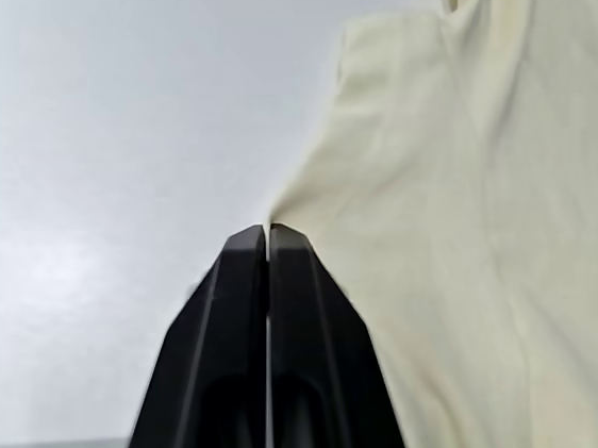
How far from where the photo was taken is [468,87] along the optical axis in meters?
0.162

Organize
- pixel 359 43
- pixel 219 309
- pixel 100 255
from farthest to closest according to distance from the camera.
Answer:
pixel 359 43 > pixel 100 255 > pixel 219 309

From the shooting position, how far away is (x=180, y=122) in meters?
0.130

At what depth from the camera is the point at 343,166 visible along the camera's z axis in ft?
0.428

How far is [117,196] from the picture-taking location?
11.8cm

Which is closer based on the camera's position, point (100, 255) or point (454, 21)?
point (100, 255)

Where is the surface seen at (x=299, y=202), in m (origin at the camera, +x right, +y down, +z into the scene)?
(0.000, -0.008, 0.123)

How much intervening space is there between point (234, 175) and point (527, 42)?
170 millimetres

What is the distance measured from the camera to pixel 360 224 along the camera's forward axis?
0.421 feet

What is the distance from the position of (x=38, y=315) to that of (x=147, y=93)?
0.296ft

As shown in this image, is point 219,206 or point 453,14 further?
point 453,14

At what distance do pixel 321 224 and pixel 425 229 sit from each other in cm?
4.7

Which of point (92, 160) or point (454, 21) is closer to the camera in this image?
point (92, 160)

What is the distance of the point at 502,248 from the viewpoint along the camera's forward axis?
147 mm

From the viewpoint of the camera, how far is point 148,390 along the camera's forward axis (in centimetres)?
5.4

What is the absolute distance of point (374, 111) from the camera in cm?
14.3

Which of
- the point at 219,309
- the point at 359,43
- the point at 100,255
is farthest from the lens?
the point at 359,43

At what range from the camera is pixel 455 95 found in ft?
0.522

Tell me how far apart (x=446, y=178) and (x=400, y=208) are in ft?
0.097

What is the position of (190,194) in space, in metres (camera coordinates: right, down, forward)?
(-0.042, -0.011, 0.123)

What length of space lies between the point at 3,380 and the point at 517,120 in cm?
23.3

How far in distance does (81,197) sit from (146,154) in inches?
1.08

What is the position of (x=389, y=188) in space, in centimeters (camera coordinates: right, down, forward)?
(3.8, -1.5, 13.5)
